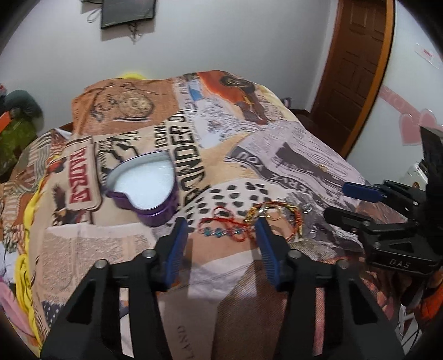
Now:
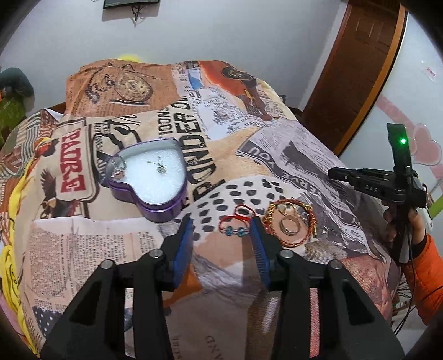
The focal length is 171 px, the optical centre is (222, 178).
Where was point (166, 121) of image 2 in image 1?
[162, 135]
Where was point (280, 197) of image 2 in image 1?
[264, 198]
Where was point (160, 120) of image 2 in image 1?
[156, 135]
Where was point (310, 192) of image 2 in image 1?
[300, 191]
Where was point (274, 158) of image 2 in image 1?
[264, 160]
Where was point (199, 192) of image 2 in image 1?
[189, 198]
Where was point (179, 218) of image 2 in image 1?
[171, 222]
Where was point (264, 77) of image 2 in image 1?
[266, 81]
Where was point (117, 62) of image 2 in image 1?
[119, 81]
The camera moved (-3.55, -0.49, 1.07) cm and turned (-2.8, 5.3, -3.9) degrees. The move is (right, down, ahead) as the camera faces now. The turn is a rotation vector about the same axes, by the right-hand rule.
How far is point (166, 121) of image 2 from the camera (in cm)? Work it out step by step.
Same point in image 1: (162, 135)
Lens distortion: too large to triangulate
Depth by eye ≈ 26.8 cm
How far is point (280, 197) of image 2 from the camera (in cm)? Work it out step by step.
Same point in image 1: (264, 198)
Lens distortion: small
Without the rotation = (264, 198) rotated by (2.8, -5.3, 3.9) degrees = (246, 192)
Parallax in x = 246 - 280 = -34 px
Pixels from centre = 246 - 222 = 24 px
Depth = (focal length * move right - pixels from centre * move ahead) / parallax = (171 * (-3.55) - 24 * 1.07) / (-34) = (-607.05 - 25.68) / (-34) = -632.73 / (-34) = 18.6 cm
